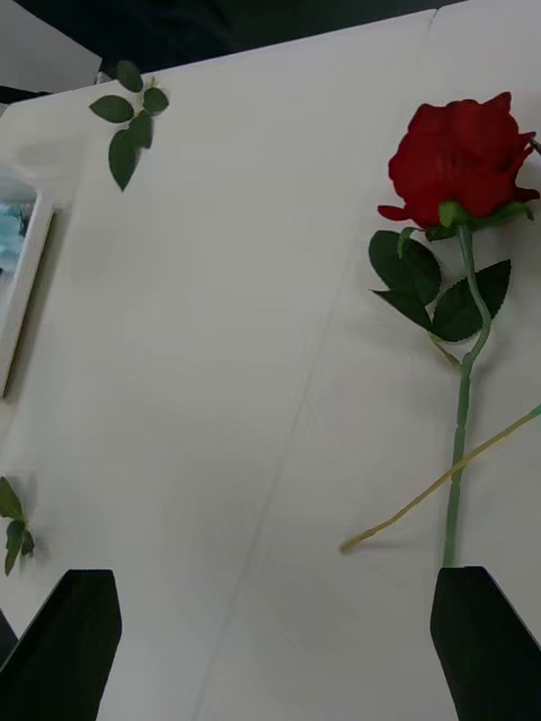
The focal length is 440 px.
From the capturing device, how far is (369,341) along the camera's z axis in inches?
12.48

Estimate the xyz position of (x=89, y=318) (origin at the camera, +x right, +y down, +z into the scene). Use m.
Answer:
(-0.219, -0.055, 0.553)

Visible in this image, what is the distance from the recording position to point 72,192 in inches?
25.00

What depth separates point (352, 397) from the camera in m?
0.318

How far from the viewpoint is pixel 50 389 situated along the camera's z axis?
58.5 cm

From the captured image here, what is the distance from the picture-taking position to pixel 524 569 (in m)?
0.239

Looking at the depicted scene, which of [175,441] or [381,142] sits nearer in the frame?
[381,142]

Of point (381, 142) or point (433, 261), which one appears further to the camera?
point (381, 142)

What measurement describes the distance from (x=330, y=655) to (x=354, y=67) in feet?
1.475

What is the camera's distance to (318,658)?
0.992ft

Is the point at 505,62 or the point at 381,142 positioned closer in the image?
the point at 505,62

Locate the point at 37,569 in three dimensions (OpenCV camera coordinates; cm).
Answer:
(-27.8, 25.5, 53.8)

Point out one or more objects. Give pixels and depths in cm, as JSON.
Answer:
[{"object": "rose", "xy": [460, 158], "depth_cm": 22.7}, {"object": "yellowish stem", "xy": [427, 493], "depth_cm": 27.2}]

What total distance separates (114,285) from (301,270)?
26.9 centimetres

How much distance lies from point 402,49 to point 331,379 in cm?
26.1

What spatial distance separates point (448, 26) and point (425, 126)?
146 millimetres

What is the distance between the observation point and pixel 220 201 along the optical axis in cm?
43.7

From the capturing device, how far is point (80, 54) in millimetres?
2049
